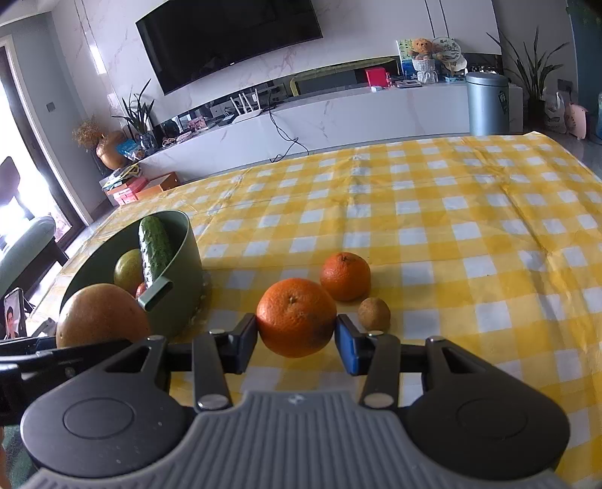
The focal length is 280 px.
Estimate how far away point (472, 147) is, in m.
0.400
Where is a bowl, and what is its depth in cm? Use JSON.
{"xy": [180, 264], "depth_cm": 24.1}
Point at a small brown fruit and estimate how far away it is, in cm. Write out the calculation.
Position in the image: (373, 313)
Opposite edges: (356, 315), (391, 315)
Span in pixels = 391 - 356 = 35 px
Actual span: about 2.7 cm
Depth = focal length * actual span / span in pixels = 280 * 2.7 / 35 = 21.6 cm
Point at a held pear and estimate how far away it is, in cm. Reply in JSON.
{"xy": [101, 316], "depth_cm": 11.1}
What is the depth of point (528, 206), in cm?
25.9
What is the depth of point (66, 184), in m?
1.945
